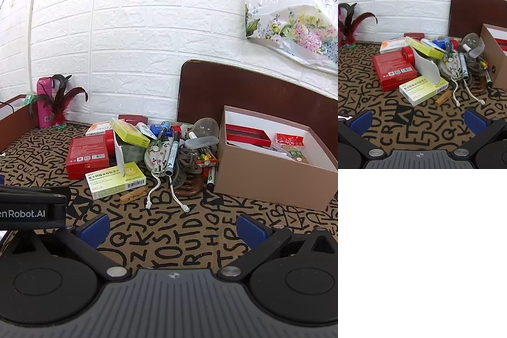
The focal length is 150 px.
From the viewpoint of this photo, the red box at column 393, row 68 is 39.4 cm away.
The wooden clothespin at column 443, row 98 and the yellow-green medicine box at column 423, row 88 sit about 5.5 cm from each other.
The image puts the wooden clothespin at column 443, row 98 at a depth of 36.3 cm.
Of the white insole at column 426, row 68 and point column 455, row 124, the one in front from the camera's view is point column 455, row 124.
From the viewpoint of this photo, the feather shuttlecock at column 351, row 27 is 50.0 cm away.
